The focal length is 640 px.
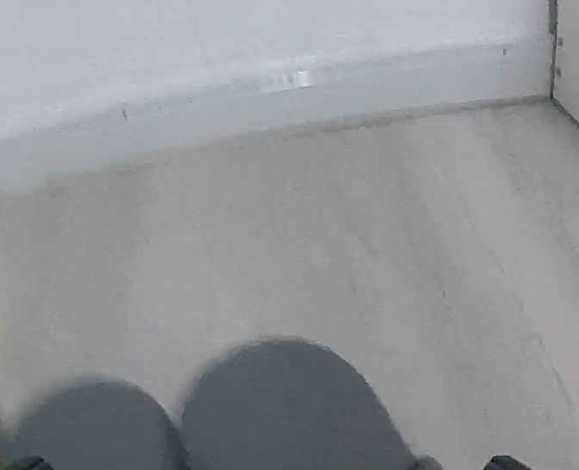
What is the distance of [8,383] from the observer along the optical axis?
36.8 centimetres

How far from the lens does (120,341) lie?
388 mm

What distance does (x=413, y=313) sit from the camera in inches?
14.93

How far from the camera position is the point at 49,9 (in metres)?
0.50

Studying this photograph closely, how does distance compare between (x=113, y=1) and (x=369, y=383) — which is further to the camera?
(x=113, y=1)

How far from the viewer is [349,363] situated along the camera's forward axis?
13.65 inches

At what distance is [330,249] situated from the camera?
437 millimetres

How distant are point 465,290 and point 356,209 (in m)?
0.12

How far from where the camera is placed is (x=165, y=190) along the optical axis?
530mm

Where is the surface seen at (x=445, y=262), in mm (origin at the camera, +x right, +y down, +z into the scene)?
(102, 17, 413)

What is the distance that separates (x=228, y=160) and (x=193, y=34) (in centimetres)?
11.6

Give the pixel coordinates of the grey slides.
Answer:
[216,460]

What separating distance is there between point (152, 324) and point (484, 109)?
376mm

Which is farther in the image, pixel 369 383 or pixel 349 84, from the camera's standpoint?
pixel 349 84

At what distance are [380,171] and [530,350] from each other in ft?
0.70

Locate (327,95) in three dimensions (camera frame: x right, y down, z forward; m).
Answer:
(0.034, -0.125, 0.566)

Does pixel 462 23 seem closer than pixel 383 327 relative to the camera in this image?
No

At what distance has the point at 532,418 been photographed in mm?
308
